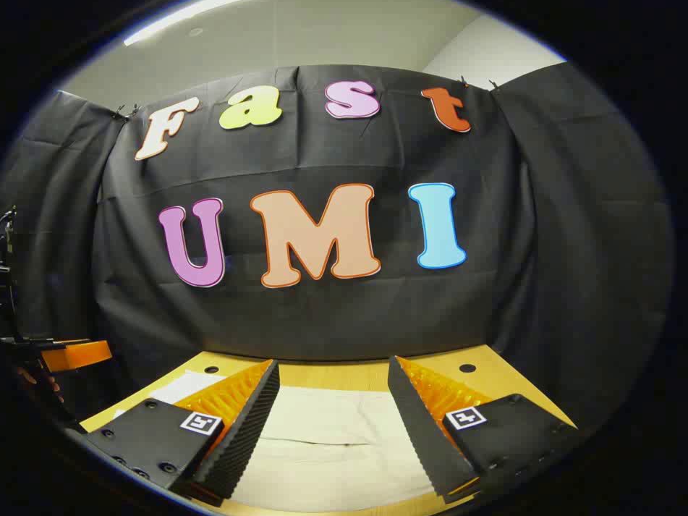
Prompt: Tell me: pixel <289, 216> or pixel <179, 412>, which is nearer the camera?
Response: pixel <179, 412>

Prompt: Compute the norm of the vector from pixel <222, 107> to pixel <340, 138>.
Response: 0.438 m

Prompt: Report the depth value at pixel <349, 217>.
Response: 0.534 m

